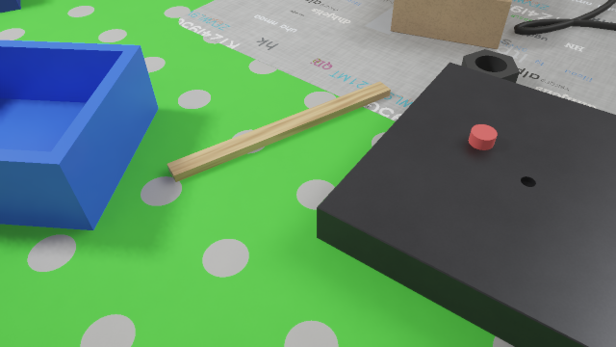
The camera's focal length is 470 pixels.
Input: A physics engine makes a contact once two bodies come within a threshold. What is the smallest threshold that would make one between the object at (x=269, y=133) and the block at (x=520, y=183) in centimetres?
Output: 3 cm
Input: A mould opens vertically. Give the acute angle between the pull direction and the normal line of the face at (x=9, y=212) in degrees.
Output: 90°
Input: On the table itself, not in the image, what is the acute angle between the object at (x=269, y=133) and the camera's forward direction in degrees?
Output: 59°
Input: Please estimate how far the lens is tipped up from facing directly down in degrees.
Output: 46°
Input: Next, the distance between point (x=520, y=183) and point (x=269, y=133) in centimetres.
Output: 14 cm
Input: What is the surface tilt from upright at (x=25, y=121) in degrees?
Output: 90°
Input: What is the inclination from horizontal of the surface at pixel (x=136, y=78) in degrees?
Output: 90°
